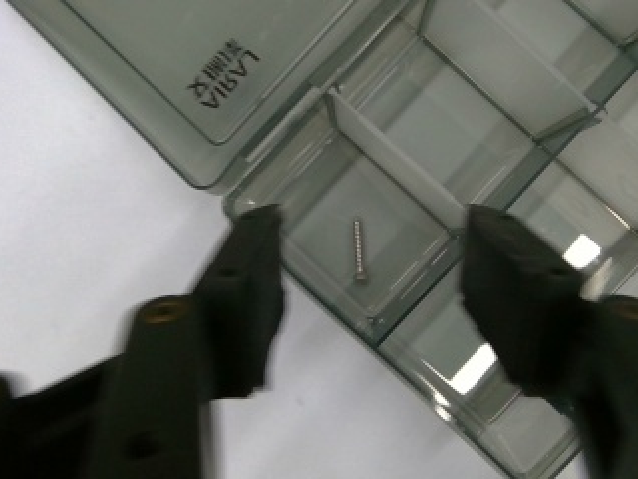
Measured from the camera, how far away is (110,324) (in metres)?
0.18

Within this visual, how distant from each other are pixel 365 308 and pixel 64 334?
0.12 metres

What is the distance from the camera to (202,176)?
149 millimetres

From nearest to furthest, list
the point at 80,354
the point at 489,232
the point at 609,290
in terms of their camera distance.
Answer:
the point at 489,232
the point at 609,290
the point at 80,354

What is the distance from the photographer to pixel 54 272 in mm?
183

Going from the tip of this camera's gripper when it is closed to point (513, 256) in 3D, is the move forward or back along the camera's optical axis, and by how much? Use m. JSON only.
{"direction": "back", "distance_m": 0.031}

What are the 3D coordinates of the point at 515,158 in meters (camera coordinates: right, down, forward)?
(0.076, -0.031, 0.163)

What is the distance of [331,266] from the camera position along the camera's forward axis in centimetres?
17.0

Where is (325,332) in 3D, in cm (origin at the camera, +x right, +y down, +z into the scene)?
(0.3, 3.7, 17.1)

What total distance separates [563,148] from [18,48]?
0.706 ft

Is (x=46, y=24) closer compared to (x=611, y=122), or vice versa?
(x=611, y=122)

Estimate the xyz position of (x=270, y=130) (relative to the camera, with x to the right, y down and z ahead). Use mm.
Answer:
(-15, -34, 137)

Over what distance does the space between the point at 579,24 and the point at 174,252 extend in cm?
18.3

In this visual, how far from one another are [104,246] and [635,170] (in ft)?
0.64

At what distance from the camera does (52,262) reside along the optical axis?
0.18 m

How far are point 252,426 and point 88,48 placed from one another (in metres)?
0.16

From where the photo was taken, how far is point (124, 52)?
0.551 ft

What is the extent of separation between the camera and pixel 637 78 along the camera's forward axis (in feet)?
0.52

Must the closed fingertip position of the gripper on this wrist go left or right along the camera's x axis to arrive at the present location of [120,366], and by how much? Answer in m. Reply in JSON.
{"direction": "left", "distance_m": 0.045}

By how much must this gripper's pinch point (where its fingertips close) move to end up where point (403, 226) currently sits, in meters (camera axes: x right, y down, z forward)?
(0.017, -0.007, 0.057)

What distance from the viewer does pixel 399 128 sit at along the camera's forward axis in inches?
6.61

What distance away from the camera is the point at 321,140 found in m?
0.17

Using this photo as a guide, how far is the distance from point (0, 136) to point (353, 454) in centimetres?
19.3

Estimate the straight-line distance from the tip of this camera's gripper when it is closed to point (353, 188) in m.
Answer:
0.06

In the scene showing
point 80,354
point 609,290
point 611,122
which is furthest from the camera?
point 80,354

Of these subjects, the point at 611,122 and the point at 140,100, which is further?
the point at 140,100

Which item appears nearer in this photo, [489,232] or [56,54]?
[489,232]
